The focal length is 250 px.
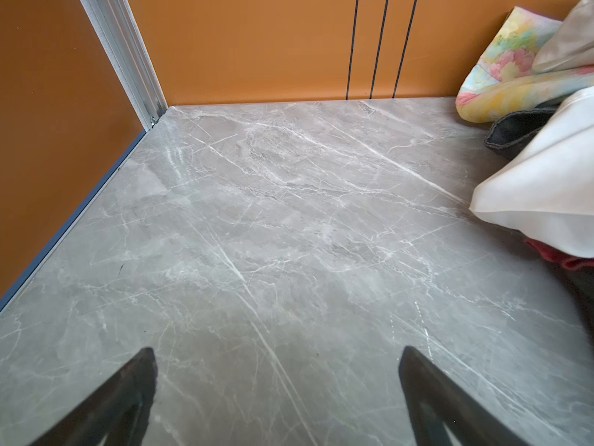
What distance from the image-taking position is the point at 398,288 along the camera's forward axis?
190 mm

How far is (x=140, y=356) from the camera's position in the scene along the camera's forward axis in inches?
3.21

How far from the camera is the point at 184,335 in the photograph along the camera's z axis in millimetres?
172

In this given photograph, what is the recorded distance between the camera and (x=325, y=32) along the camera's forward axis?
1.167 ft

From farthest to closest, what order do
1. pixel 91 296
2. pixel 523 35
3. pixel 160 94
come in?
pixel 160 94, pixel 523 35, pixel 91 296

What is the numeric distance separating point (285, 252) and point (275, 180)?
91mm

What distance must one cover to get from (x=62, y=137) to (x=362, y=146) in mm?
371

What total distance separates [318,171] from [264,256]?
116mm

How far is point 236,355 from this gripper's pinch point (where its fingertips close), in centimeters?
8.3

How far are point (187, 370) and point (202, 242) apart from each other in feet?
0.320

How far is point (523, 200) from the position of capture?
16.6 cm

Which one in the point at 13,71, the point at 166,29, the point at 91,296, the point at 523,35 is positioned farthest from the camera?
the point at 166,29

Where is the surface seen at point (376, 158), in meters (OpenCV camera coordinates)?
(0.089, -0.069, 0.288)

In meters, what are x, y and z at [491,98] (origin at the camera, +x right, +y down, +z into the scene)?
(0.207, -0.124, 0.278)

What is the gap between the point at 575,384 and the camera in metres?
0.151

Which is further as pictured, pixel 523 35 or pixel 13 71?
pixel 523 35

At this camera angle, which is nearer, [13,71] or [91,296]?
[91,296]

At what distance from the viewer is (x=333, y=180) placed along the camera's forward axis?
26.8 cm

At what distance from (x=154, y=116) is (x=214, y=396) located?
44.3cm

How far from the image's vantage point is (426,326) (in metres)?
0.173

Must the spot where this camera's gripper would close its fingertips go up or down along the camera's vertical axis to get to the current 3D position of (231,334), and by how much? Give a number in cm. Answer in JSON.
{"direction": "down", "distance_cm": 2.3}

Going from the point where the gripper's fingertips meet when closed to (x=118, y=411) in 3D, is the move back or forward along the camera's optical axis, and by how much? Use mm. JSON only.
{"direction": "back", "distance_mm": 27}

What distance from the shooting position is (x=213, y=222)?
0.237 meters

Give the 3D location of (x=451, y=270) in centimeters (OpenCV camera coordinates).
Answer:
(11.7, 3.4, 19.8)

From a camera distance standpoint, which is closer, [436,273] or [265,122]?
[436,273]

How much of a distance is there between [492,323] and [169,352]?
0.216m

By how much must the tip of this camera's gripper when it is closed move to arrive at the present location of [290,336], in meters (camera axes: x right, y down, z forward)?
(0.002, 0.022, 0.076)
